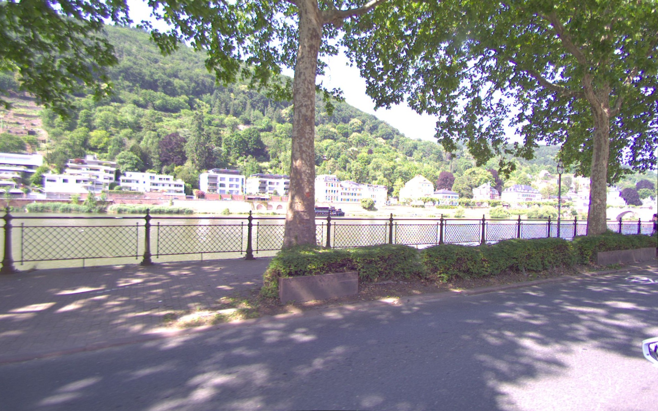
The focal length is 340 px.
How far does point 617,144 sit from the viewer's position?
1940 cm

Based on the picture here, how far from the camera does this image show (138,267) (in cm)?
759

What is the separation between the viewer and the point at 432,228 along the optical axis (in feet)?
42.3

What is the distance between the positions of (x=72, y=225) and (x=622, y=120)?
26.0 meters

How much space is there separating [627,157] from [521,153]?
8.09 m

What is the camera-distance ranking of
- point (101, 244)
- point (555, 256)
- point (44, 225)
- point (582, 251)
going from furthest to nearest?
point (582, 251)
point (555, 256)
point (101, 244)
point (44, 225)

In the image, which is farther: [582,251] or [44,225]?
[582,251]

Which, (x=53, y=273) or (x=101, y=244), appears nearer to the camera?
(x=53, y=273)

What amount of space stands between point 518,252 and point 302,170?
6134mm

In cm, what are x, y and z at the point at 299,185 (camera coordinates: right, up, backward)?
(-62, 41, -647)

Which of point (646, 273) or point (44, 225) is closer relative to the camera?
point (44, 225)

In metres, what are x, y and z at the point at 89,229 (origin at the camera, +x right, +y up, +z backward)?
(-5.40, -0.46, -7.52)

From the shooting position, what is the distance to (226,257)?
29.3 feet

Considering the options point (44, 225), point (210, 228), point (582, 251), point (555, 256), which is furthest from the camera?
point (582, 251)

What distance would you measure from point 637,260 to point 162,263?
591 inches

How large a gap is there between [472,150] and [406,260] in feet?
38.8

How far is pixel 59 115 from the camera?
27.0 ft

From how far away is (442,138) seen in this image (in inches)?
640

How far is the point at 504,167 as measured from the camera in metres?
17.0

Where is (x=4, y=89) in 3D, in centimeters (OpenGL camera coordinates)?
(-821, 285, -847)

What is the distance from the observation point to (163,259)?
8.39m

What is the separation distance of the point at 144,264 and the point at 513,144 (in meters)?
17.1

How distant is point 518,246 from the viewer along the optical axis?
873 centimetres
